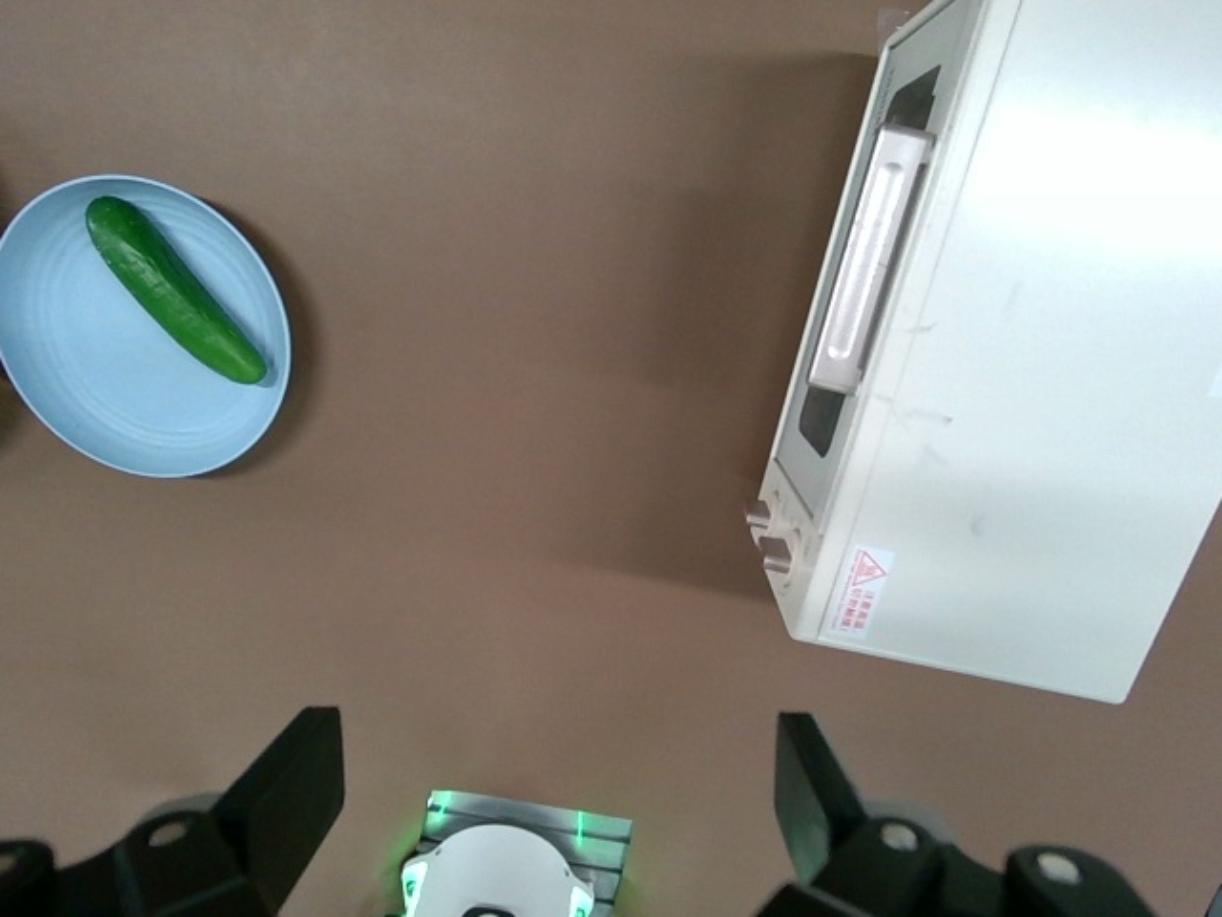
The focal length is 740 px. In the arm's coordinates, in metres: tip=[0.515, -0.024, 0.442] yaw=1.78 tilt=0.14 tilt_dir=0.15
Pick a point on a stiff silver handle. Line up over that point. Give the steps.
Stiff silver handle: pixel (902, 148)
Where the gripper would land: (613, 377)
Offset right in the image ≈ 0.150 m
Offset up in the image ≈ 0.142 m
Image right, in the arm's axes = (cos(yaw), sin(yaw)) = (cos(1.78), sin(1.78)) = (-0.208, 0.978)
Image up, in the arm's axes = (-sin(yaw), cos(yaw)) = (-0.978, -0.208)
Move = offset right · image right + offset up · image up = 0.150 · (-0.208, 0.978) + 0.142 · (-0.978, -0.208) = (-0.170, 0.117) m
New position = tip + move = (0.515, -0.024) + (-0.170, 0.117) = (0.345, 0.093) m
Distance to move = √((-0.170)² + 0.117²) = 0.206 m
Lined up before the move (within 0.02 m)? 0.206 ≥ 0.02, so no
